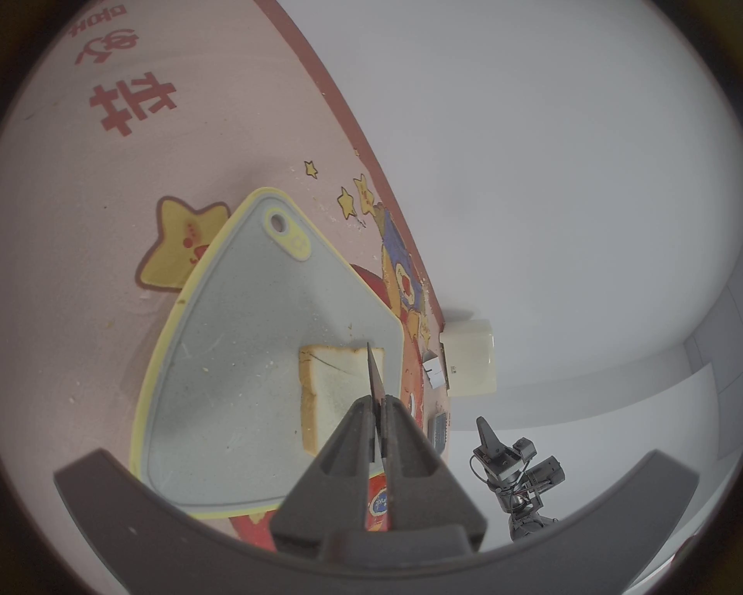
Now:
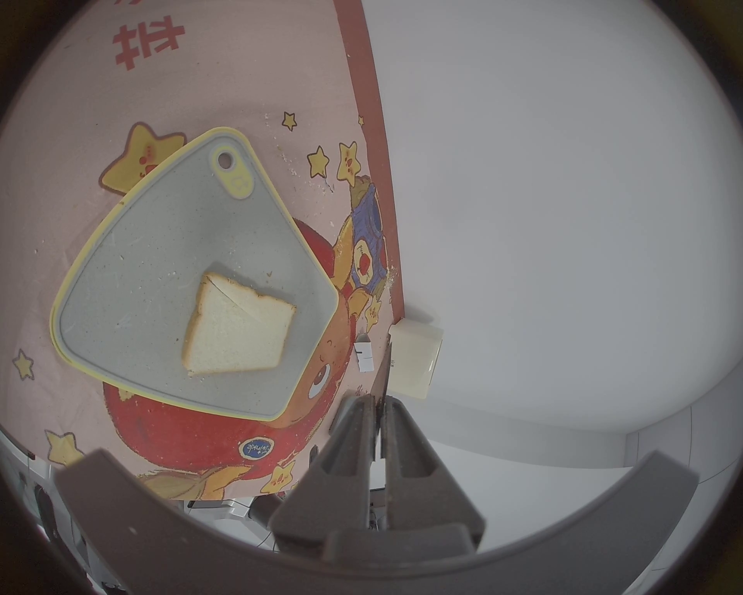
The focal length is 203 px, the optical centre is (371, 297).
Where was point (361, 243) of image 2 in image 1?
[398, 266]
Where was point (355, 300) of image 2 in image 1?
[411, 322]
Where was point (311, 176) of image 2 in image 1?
[346, 217]
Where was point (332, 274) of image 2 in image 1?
[390, 305]
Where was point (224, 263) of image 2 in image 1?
[313, 332]
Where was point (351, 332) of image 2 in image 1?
[417, 354]
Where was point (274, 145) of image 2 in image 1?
[310, 197]
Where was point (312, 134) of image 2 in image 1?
[332, 178]
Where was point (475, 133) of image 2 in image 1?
[457, 129]
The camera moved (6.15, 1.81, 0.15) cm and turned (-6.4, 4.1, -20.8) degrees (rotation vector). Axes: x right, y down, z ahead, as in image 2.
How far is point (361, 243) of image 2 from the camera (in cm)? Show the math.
In image 1: (398, 266)
Lens distortion: small
With the camera's turn undone = (398, 266) rotated by (6.4, -4.1, 20.8) degrees = (397, 252)
Shift in x = 397 - 361 = 36 px
Pixels from centre = 397 - 371 = 26 px
Depth = (focal length × move right - pixels from centre × move ahead) / shift = (203 × 6.15 - 26 × 0.15) / 36 = (1248.45 - 3.9) / 36 = 1244.55 / 36 = 34.6 cm
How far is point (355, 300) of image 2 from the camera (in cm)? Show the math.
In image 1: (411, 322)
Lens distortion: small
With the camera's turn undone = (411, 322) rotated by (6.4, -4.1, 20.8) degrees = (389, 309)
Shift in x = 389 - 355 = 34 px
Pixels from centre = 389 - 371 = 18 px
Depth = (focal length × move right - pixels from centre × move ahead) / shift = (203 × 6.15 - 18 × 0.15) / 34 = (1248.45 - 2.7) / 34 = 1245.75 / 34 = 36.6 cm
